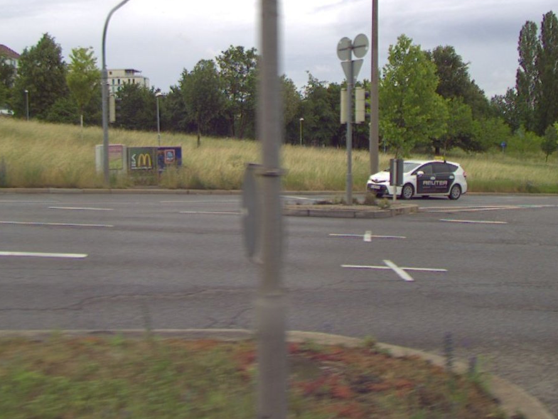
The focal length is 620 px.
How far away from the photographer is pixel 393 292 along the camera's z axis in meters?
6.89

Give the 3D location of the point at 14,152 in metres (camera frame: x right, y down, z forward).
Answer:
(-10.11, -2.08, 22.62)

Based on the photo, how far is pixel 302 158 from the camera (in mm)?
30897

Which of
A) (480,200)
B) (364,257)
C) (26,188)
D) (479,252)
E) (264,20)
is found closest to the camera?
(264,20)

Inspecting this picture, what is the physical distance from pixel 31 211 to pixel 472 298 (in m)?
8.65

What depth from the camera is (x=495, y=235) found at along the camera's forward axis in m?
12.2

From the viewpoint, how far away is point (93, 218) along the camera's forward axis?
11468 mm

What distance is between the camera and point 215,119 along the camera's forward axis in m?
73.0

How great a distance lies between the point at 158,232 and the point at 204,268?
2912 millimetres

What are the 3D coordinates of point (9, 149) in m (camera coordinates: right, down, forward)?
(-10.56, -2.22, 23.24)

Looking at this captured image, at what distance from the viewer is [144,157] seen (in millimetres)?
24171

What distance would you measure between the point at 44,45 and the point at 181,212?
6766 cm

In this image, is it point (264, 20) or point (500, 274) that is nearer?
point (264, 20)

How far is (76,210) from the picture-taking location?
12.5m

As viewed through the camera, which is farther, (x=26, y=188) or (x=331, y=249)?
(x=26, y=188)

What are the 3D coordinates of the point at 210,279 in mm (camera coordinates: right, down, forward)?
(-764, 739, 6798)

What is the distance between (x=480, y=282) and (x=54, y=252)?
17.5 ft

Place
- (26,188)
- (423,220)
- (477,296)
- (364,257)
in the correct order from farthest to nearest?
(26,188)
(423,220)
(364,257)
(477,296)

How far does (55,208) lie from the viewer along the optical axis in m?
12.7

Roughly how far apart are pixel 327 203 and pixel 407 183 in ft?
34.5

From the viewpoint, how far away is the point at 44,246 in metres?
8.16

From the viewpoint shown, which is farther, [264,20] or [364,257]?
[364,257]

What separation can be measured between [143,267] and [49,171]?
46.5ft
